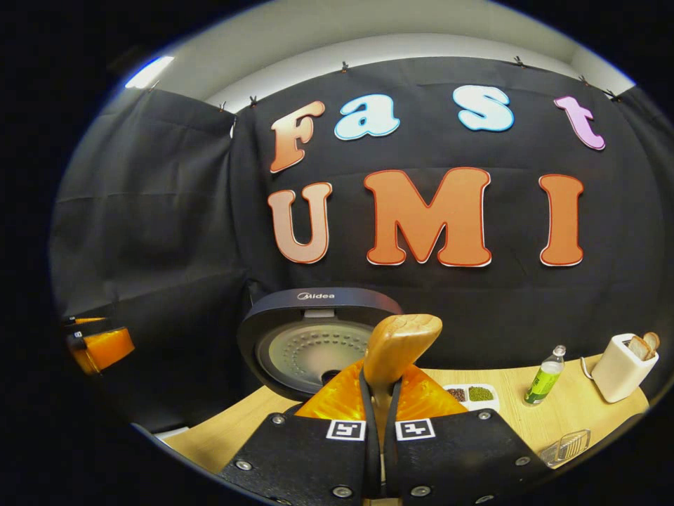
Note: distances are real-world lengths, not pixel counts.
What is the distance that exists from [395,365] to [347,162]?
0.70 m

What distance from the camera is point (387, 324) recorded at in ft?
0.34

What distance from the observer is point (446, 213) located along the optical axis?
550mm

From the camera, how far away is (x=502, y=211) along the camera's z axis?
1.572 ft

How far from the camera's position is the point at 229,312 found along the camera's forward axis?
89.1 centimetres

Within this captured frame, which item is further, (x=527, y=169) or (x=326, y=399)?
(x=527, y=169)

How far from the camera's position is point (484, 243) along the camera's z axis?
515 millimetres

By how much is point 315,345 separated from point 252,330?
83 millimetres

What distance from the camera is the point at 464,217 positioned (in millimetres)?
529

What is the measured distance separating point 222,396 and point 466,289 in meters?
1.11

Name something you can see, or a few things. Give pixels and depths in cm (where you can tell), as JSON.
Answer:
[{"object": "clear ribbed container", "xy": [564, 445]}, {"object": "green bottle", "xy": [543, 380], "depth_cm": 24.7}, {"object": "lid", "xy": [316, 344], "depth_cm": 26.2}, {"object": "table", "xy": [243, 422]}]

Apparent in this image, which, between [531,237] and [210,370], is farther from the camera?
[210,370]

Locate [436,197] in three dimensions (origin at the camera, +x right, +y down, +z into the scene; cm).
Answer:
(26.6, -17.5, 55.6)

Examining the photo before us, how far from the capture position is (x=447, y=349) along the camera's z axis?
0.59 meters

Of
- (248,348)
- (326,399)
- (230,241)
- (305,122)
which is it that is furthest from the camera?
(230,241)

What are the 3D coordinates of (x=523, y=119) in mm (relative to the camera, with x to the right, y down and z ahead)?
(540, -490, 384)

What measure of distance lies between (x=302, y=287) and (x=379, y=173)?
0.54 m

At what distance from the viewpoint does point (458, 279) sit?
560mm
